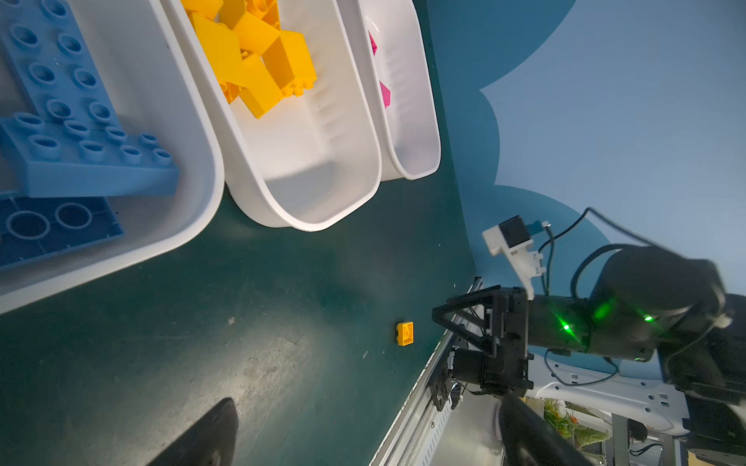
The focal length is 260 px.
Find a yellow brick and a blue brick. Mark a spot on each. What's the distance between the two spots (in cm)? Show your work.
Yellow brick: at (286, 57), depth ≈ 23.2 cm
Blue brick: at (68, 160), depth ≈ 12.6 cm
Gap in the image plane ≈ 13.9 cm
Depth gap = 23.2 − 12.6 = 10.6 cm
Distance = √(gap in the image plane² + depth gap²) = √(13.9² + 10.6²) = 17.5 cm
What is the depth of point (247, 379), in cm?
22.8
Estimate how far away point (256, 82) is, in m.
0.225
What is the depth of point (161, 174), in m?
0.158
